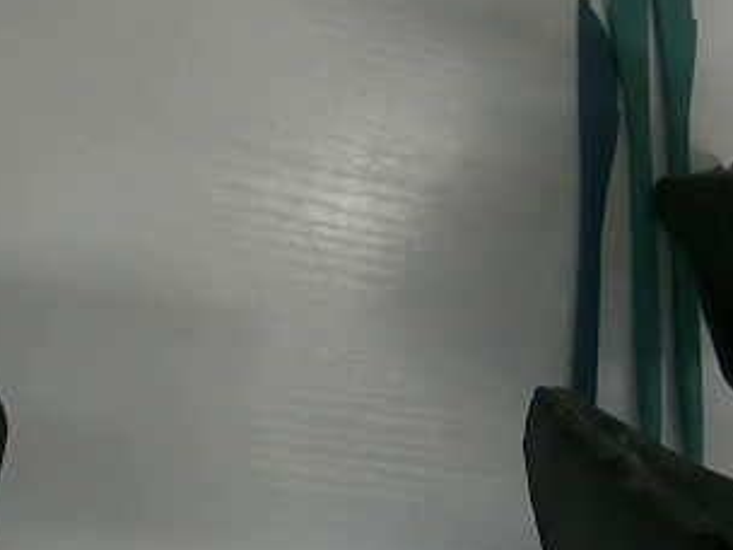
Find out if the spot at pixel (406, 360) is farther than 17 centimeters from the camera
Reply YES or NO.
YES
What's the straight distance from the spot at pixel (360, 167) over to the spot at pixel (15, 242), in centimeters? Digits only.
10.5
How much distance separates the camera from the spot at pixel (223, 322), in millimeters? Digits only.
283
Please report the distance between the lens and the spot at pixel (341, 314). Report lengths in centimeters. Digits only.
29.2
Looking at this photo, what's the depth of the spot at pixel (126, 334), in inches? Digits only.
10.9
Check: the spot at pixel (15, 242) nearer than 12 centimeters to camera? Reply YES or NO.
NO
